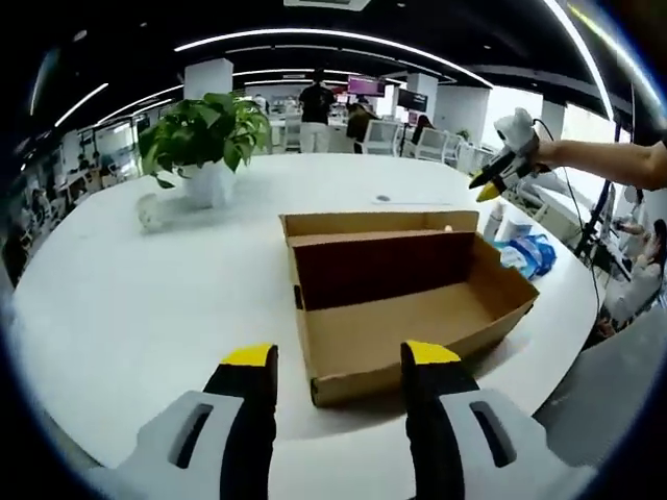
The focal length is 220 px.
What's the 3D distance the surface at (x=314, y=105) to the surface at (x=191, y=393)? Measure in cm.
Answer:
~291.8cm
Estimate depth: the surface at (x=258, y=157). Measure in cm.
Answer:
~93.7cm
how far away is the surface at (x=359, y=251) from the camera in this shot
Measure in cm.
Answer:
~26.6cm
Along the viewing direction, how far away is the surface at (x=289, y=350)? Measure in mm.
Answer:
~230mm
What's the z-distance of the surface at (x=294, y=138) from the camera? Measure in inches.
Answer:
~111.5in
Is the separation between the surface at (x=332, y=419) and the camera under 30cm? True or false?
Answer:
True
